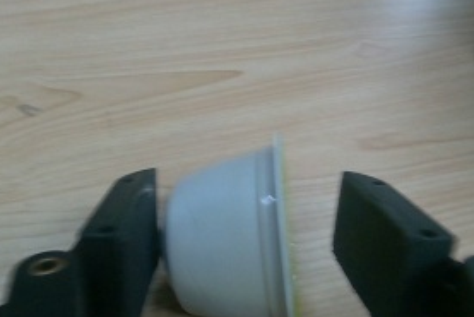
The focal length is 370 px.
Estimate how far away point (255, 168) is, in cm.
8.4
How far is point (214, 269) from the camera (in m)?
0.088
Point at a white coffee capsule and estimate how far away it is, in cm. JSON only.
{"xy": [228, 240], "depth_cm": 8.0}
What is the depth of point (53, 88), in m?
0.162
